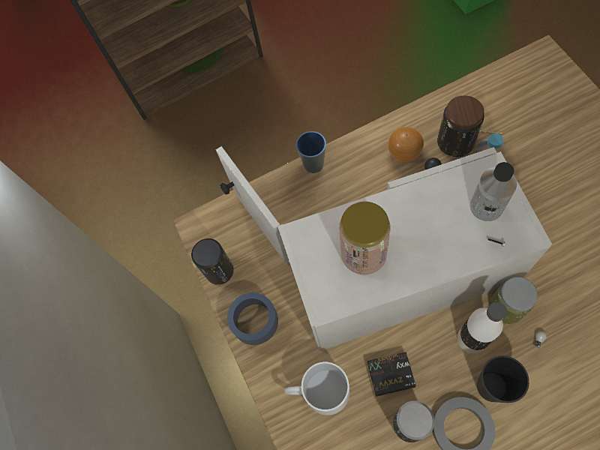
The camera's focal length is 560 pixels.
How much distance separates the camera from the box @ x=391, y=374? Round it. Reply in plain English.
112 cm.
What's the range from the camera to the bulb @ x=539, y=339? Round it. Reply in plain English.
Its depth is about 113 cm.
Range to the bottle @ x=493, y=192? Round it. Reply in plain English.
That's 94 cm.
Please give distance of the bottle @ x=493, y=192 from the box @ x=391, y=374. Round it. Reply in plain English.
That's roughly 42 cm.
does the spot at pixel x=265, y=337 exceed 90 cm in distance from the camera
Yes.
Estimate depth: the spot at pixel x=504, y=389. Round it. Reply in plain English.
I'd say 111 cm.
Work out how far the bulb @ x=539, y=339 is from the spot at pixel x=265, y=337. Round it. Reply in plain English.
About 56 cm, straight-line.
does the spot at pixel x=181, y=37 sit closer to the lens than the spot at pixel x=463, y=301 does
No.
